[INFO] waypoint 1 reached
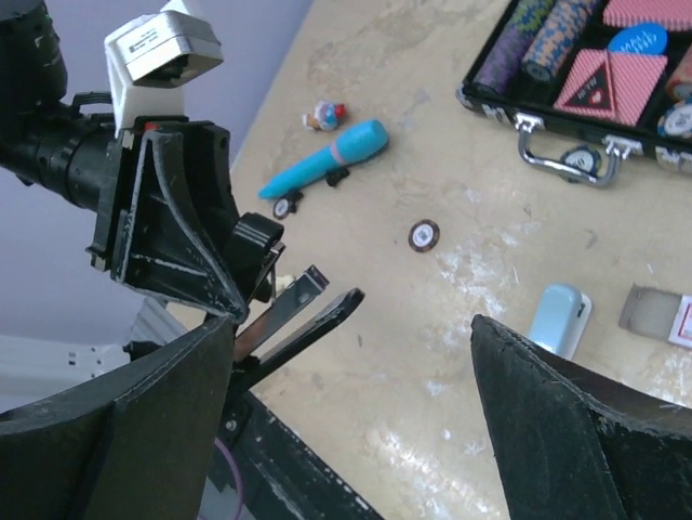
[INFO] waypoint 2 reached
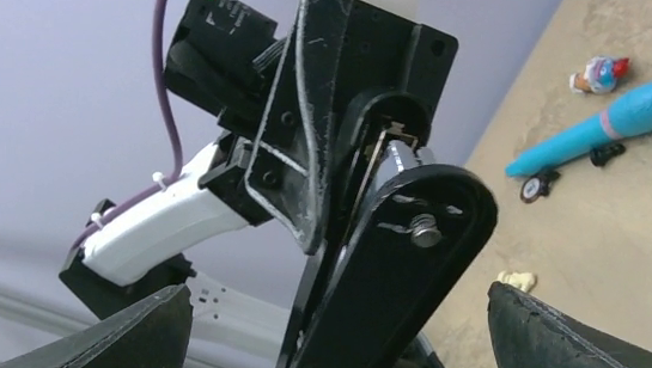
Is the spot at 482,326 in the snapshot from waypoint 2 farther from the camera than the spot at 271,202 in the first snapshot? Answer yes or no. No
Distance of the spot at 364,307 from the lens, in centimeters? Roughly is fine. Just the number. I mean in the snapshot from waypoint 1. 57
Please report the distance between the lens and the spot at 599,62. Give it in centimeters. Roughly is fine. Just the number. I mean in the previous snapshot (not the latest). 45
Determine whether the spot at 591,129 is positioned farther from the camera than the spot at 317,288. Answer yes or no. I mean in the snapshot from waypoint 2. Yes
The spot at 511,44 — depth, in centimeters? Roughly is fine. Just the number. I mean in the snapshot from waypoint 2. 85
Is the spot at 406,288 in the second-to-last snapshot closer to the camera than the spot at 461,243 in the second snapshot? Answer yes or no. No
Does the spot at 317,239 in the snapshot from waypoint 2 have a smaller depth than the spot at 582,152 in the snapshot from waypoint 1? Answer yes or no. Yes
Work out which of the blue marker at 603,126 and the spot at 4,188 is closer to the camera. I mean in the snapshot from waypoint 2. blue marker at 603,126
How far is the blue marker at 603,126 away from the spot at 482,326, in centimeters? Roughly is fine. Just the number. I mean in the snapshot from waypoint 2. 27
